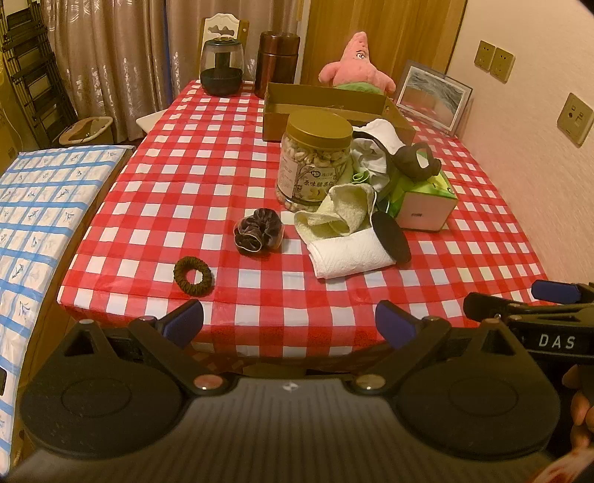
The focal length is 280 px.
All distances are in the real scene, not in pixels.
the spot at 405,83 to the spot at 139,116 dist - 1783 millimetres.
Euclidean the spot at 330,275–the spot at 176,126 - 487 millimetres.
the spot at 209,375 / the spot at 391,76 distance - 976 millimetres.
